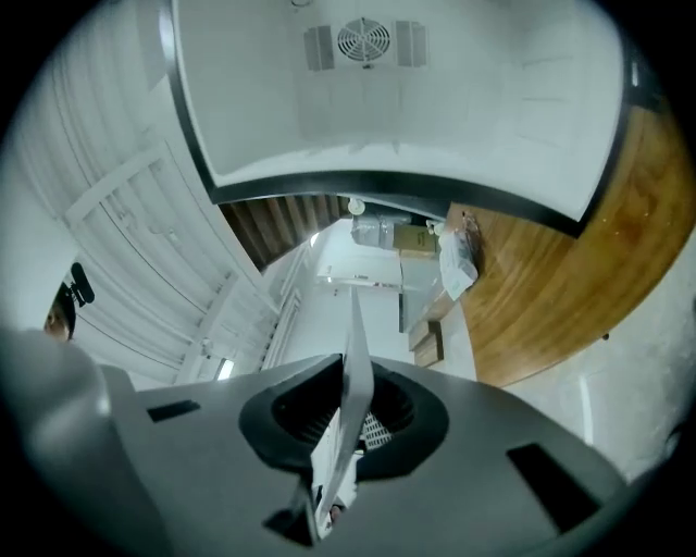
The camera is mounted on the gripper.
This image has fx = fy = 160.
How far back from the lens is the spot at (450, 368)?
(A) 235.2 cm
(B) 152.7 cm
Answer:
B
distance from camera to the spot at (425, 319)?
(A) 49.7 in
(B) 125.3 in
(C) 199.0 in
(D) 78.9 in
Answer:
D
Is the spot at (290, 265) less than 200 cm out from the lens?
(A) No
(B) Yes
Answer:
A
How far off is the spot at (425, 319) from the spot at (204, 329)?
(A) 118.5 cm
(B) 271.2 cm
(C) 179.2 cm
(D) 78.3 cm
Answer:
B
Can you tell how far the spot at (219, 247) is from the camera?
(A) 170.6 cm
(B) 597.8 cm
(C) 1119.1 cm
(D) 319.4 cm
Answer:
A
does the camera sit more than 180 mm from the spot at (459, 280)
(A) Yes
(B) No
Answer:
A
